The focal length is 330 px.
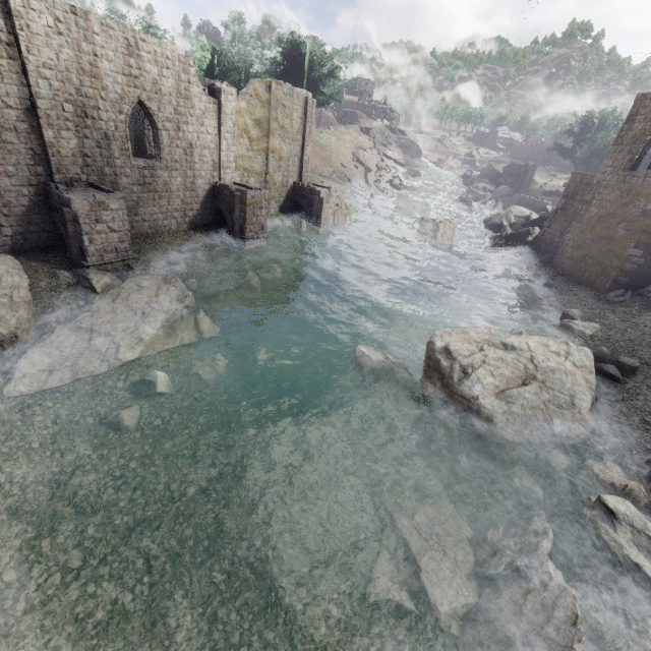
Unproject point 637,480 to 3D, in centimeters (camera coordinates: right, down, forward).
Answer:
(937, 466, 978)

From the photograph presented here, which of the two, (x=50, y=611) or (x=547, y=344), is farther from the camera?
(x=547, y=344)

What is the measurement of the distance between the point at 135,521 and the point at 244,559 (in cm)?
301

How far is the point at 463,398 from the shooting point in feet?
37.1

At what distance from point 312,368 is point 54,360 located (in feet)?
31.2

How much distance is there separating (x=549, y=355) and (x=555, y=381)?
1.00 meters

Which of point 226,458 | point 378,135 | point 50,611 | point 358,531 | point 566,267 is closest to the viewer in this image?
point 50,611

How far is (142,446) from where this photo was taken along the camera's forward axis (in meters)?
10.1

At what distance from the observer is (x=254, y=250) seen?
2306cm

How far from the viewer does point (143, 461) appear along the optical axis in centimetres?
973

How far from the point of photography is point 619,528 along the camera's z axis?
328 inches

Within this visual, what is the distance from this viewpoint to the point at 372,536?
902 centimetres

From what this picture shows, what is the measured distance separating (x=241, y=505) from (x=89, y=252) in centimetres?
1320

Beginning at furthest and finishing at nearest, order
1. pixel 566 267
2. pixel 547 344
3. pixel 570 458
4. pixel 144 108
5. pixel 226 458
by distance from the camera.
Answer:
pixel 566 267 → pixel 144 108 → pixel 547 344 → pixel 570 458 → pixel 226 458

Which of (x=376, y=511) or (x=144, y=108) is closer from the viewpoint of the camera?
(x=376, y=511)

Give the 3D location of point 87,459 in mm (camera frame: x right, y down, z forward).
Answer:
(-6852, 3859, 9391)

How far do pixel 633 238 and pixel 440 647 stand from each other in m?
23.3

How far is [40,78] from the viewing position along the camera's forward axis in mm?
13352

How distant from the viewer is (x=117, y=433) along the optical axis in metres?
10.2

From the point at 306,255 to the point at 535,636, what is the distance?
22361 mm

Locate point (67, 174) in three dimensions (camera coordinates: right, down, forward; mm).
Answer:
(-12068, -7070, 15234)

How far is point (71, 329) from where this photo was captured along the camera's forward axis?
40.7ft

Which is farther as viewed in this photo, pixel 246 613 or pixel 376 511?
pixel 376 511
